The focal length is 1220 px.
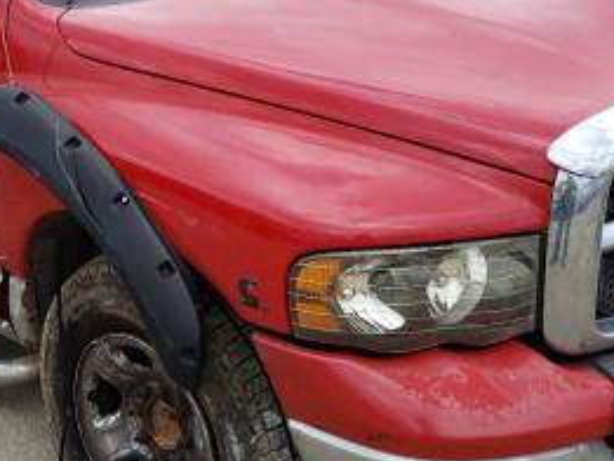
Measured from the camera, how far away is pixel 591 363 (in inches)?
96.7

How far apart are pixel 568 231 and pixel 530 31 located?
0.58m

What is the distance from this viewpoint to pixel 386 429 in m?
2.34

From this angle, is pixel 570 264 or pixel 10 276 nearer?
pixel 570 264

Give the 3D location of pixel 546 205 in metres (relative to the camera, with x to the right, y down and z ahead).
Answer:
(0.44, -0.05, 2.31)

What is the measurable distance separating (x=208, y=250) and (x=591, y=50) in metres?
0.91

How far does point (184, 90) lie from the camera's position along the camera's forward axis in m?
2.64

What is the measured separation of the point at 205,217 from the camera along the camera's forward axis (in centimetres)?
248

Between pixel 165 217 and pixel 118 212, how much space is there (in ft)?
0.37

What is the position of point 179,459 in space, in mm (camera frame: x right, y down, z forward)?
(-303, 544, 2914)

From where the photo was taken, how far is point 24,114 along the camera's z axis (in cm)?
284

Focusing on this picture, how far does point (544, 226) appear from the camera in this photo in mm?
2321

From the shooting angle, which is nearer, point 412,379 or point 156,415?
point 412,379

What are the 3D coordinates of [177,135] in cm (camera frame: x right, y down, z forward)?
(-28, -20, 258)

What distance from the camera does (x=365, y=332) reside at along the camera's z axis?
7.72 feet

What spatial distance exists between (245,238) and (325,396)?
342mm

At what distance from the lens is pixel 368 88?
2.48m

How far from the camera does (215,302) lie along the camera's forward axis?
2.58 m

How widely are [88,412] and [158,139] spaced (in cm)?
88

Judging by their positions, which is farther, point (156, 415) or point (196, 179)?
point (156, 415)

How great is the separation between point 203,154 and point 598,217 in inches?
31.0
